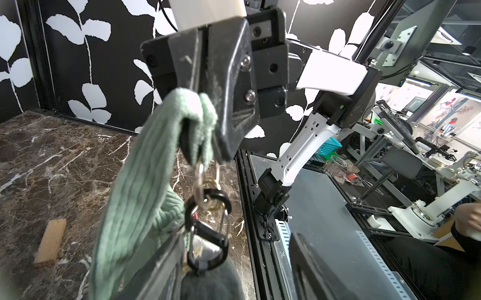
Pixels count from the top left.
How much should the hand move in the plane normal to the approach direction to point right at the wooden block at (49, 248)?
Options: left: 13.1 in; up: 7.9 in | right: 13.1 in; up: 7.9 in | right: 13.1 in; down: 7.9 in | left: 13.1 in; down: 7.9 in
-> left: 13.1 in; down: 7.9 in
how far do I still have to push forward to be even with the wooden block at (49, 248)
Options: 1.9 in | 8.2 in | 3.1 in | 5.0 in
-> 5.0 in
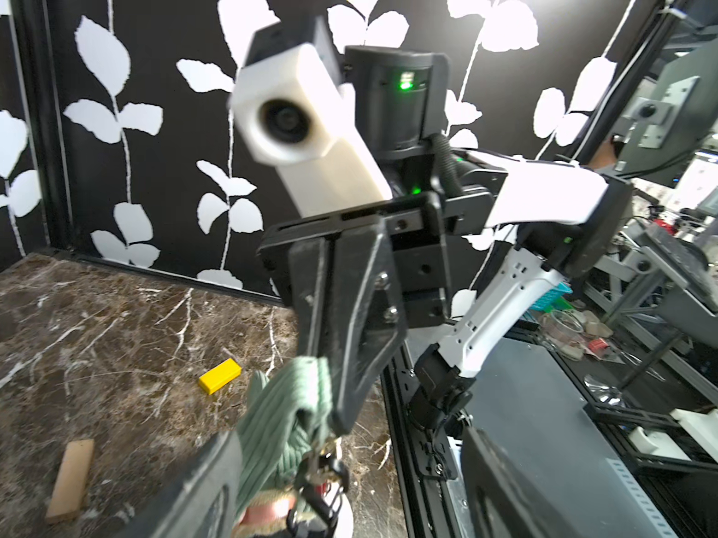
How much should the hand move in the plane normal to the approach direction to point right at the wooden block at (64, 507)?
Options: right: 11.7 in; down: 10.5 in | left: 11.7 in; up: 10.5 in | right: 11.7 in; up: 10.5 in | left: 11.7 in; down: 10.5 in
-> left: 11.7 in; down: 10.5 in
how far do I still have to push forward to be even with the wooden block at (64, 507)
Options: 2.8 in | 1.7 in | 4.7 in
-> 4.7 in
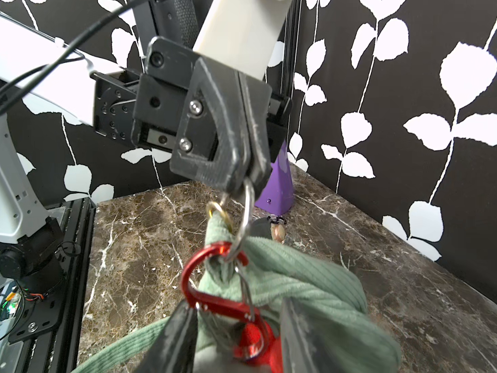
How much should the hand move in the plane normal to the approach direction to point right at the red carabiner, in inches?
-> left: 0.5 in; up: 0.4 in
